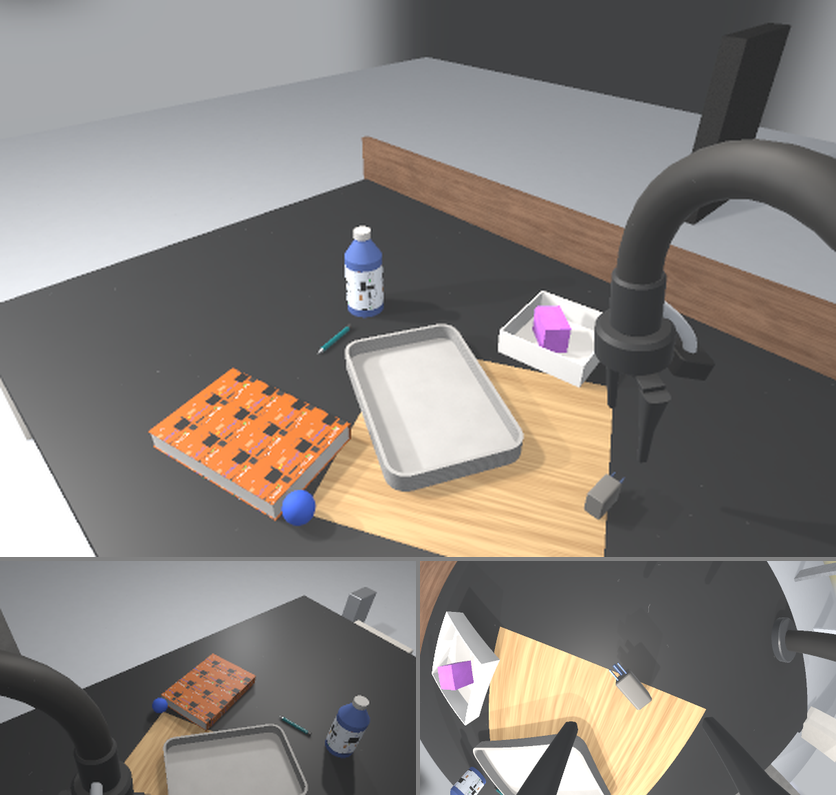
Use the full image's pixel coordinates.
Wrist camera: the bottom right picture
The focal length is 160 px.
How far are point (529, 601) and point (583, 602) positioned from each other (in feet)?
0.276

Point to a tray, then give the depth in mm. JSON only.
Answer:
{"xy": [523, 761], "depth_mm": 238}

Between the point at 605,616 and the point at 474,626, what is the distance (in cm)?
24.8

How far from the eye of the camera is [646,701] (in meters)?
0.185

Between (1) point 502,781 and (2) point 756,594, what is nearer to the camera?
(2) point 756,594

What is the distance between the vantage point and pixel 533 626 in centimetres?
18.9

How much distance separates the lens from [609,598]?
7.38 inches

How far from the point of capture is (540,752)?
0.762ft

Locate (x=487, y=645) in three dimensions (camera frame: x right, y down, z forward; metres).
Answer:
(-0.234, -0.056, 0.188)

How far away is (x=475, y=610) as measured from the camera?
171mm

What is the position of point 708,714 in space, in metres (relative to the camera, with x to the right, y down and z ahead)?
(0.132, 0.060, 0.232)

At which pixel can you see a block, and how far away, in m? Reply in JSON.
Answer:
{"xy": [456, 675], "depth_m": 0.152}

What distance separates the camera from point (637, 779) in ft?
0.842

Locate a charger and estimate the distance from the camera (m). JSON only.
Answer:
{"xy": [631, 687], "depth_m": 0.181}

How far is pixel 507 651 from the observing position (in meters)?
0.193

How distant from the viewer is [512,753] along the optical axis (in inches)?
9.16

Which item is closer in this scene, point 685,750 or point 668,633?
point 668,633

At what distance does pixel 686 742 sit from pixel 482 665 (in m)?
0.341

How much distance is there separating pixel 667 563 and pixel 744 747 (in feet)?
1.240
